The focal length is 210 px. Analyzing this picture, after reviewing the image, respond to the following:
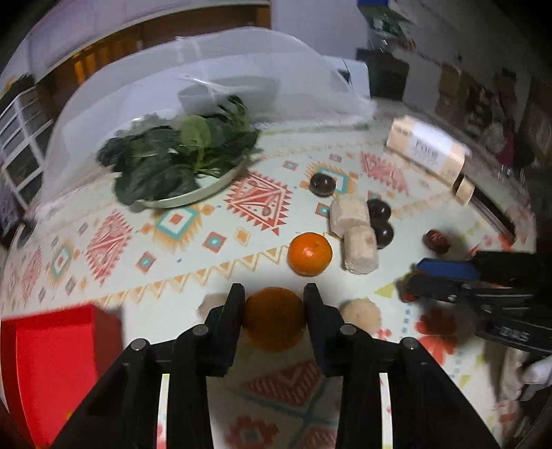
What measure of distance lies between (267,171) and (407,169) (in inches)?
8.63

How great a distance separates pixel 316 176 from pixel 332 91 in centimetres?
22.8

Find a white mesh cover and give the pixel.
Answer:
[193, 79]

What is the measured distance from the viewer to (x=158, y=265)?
0.170 m

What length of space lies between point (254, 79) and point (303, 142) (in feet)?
0.567

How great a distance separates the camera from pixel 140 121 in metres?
0.346

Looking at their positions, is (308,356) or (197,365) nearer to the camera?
(197,365)

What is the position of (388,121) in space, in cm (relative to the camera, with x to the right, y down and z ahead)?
(28.0, -27.5, 41.0)

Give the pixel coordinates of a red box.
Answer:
(52, 359)

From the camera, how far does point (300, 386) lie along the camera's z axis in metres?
0.112

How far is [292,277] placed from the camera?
0.165m

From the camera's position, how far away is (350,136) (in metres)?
0.329

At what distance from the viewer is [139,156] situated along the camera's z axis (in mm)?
198

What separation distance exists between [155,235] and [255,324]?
14.7 centimetres

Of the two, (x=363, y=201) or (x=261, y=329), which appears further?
(x=363, y=201)

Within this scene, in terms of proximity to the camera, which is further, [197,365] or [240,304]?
[240,304]

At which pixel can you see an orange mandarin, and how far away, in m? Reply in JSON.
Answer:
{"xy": [274, 319], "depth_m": 0.106}

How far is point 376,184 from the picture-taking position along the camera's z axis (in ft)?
0.798

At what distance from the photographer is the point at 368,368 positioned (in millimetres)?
55

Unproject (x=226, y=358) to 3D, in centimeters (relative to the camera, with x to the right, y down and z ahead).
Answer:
(-1.7, 4.5, 6.6)
